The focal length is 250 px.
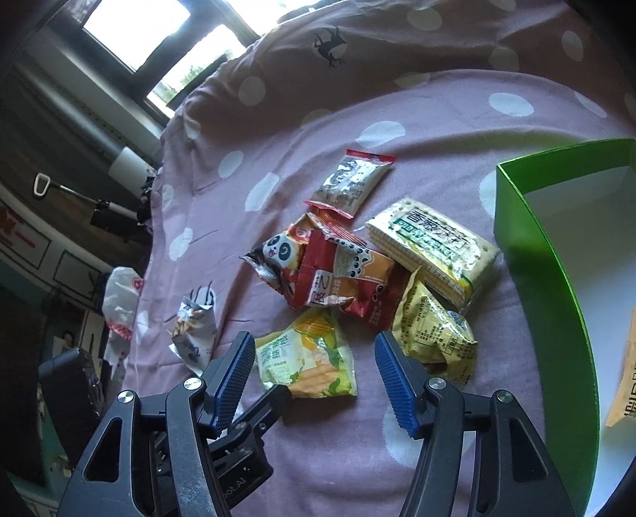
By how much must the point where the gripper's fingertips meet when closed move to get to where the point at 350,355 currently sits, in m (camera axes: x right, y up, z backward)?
(0.026, -0.028, -0.051)

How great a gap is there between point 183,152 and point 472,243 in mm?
619

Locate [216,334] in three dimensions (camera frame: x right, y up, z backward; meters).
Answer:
(-0.116, -0.073, -0.264)

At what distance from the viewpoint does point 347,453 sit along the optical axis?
0.140 metres

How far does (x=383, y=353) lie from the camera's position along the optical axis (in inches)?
3.85

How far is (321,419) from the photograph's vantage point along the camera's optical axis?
0.164 meters

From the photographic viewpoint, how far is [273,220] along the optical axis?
0.970ft

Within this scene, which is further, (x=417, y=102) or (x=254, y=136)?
(x=254, y=136)

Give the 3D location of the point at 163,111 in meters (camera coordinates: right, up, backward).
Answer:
(-0.836, 0.880, -0.936)

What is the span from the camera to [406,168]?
0.777 feet

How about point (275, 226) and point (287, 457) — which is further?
point (275, 226)

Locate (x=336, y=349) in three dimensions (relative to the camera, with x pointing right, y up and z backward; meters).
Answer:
(0.015, -0.058, -0.179)

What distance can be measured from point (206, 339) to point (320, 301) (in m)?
0.156

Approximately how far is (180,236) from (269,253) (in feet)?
1.064

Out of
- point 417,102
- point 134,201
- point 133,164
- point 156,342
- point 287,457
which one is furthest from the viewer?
point 134,201

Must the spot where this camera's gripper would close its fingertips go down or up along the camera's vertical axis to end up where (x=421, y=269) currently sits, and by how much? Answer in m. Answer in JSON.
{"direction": "up", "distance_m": 0.038}

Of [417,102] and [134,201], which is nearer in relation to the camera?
[417,102]

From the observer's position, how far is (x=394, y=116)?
285 millimetres

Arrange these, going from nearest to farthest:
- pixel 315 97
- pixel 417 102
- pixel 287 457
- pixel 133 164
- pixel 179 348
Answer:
pixel 287 457 < pixel 179 348 < pixel 417 102 < pixel 315 97 < pixel 133 164

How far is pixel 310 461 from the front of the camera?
0.484ft

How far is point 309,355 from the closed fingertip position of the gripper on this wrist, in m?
0.050

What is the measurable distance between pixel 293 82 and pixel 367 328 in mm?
477

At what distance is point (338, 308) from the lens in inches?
8.12

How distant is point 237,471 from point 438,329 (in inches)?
4.77

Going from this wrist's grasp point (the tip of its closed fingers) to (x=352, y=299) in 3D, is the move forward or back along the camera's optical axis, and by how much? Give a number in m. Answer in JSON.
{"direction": "forward", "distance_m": 0.054}

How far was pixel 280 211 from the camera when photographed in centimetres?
30.0

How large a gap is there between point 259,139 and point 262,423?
19.56 inches
